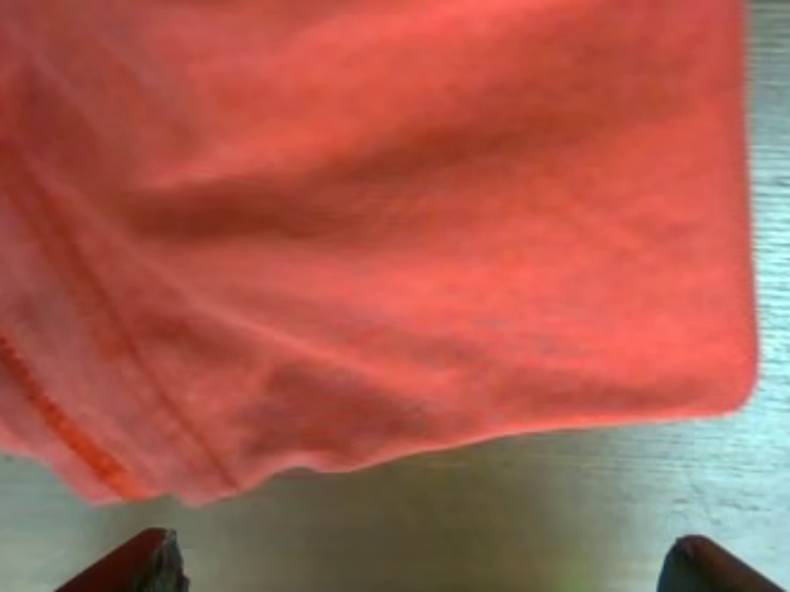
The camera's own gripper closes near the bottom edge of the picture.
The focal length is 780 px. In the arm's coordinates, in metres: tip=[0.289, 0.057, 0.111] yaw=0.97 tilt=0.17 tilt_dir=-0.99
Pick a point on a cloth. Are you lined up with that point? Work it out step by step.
Cloth: at (270, 127)
Where the gripper would land: (449, 216)
Error right in the image ≈ -0.038 m
Error up in the image ≈ 0.020 m
Image right, in the arm's axes = (cos(yaw), sin(yaw)) = (cos(0.97), sin(0.97)) = (0.565, 0.825)
Image up, in the arm's axes = (-sin(yaw), cos(yaw)) = (-0.825, 0.565)
Move = error right × image right + error up × image up = -0.038 × (0.565, 0.825) + 0.020 × (-0.825, 0.565) = (-0.038, -0.020) m
Target = tip + move = (0.289, 0.057) + (-0.038, -0.020) = (0.251, 0.037) m
Distance to move = √((-0.038)² + (-0.020)²) = 0.043 m
Lined up (within 0.02 m)? 0.043 ≥ 0.02, so no
